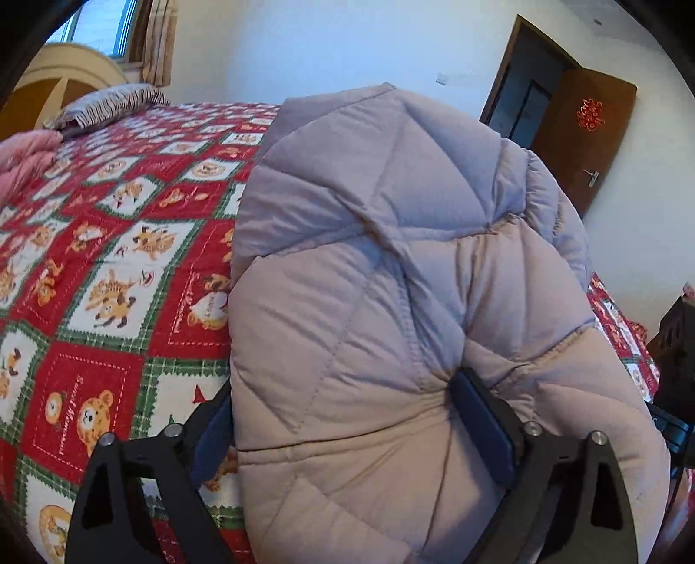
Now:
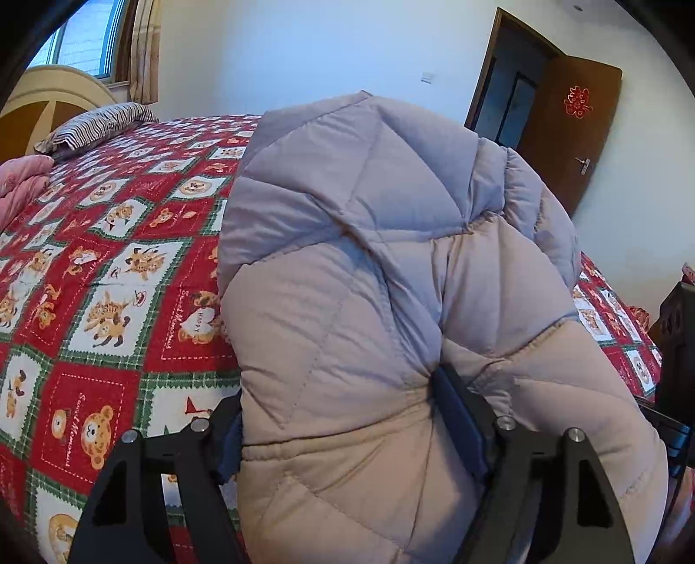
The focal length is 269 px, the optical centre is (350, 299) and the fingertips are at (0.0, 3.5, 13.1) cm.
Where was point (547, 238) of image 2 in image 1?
[565, 242]
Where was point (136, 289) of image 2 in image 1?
[143, 268]
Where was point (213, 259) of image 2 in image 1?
[226, 242]
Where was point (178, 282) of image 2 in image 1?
[189, 264]
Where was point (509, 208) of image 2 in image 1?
[530, 211]
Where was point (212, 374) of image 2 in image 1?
[223, 362]
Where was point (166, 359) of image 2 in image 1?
[173, 344]
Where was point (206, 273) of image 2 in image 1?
[219, 257]
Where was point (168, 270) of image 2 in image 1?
[178, 251]
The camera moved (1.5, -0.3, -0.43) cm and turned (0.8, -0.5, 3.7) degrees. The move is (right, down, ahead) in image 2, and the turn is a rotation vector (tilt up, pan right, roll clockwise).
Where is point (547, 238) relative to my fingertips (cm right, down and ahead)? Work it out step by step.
In image 1: (565, 242)
Lens distortion: too large to triangulate
Estimated depth ≈ 13.6 cm
Right of the camera ≈ 12.7 cm
Down from the camera ≈ -4.0 cm
From the fingertips = (right, down, depth) - fingertips = (12.7, -4.0, 13.6) - (0.0, 3.5, 13.1) = (12.7, -7.5, 0.5) cm
Would closing now pinch that exact spot? no
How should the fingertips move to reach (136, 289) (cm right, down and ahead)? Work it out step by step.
In image 1: (143, 268)
Lens distortion: too large to triangulate
Estimated depth ≈ 17.5 cm
Right of the camera ≈ -18.2 cm
Down from the camera ≈ -0.9 cm
From the fingertips = (right, down, depth) - fingertips = (-18.2, -0.9, 17.5) - (0.0, 3.5, 13.1) = (-18.2, -4.4, 4.4) cm
Would closing now pinch that exact spot? no
